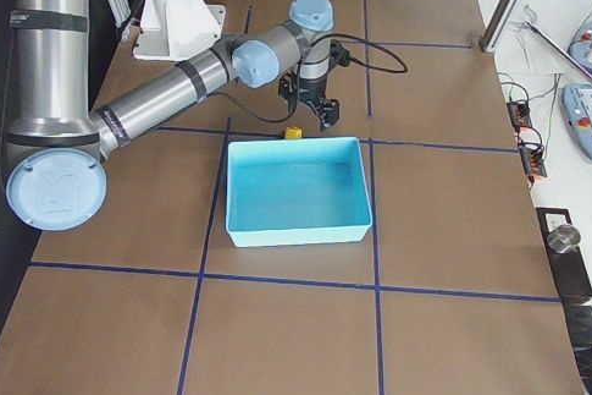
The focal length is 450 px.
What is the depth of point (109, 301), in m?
0.99
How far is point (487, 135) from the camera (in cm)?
125.4
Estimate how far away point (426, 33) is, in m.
1.50
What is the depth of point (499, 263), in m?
1.04
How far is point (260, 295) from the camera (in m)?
1.00
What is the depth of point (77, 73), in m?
0.59
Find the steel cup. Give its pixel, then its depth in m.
(563, 239), 1.083 m
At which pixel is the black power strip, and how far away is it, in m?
(531, 155), 1.288 m
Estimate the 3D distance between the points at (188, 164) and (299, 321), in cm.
49.1
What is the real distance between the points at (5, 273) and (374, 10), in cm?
134.6
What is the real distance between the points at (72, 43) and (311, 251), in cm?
69.1
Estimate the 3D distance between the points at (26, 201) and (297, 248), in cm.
62.7
